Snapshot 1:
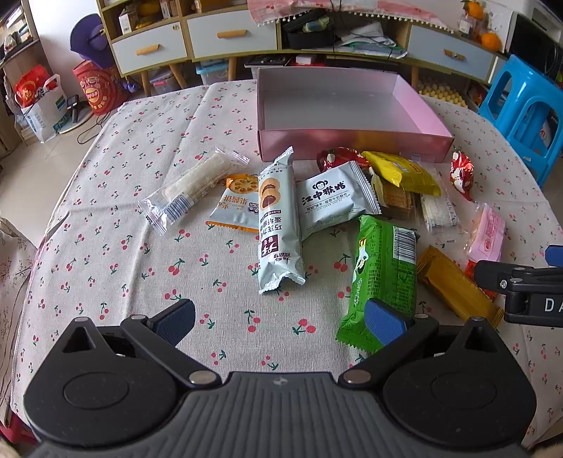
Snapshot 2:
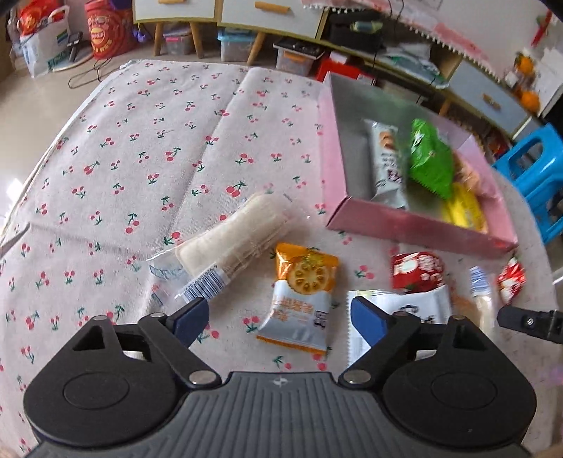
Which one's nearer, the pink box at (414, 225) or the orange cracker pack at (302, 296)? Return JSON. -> {"result": "orange cracker pack"}
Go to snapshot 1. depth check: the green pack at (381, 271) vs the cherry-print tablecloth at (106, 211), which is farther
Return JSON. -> {"result": "cherry-print tablecloth"}
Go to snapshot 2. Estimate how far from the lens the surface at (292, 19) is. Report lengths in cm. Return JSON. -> {"result_cm": 69.5}
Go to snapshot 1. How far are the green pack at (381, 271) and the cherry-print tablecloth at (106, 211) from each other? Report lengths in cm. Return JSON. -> {"result_cm": 31.7}
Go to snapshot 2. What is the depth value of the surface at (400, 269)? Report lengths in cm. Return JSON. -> {"result_cm": 19.5}
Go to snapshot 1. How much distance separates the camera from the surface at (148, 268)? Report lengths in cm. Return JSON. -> {"result_cm": 23.7}
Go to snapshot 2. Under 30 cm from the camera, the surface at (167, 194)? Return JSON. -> {"result": true}
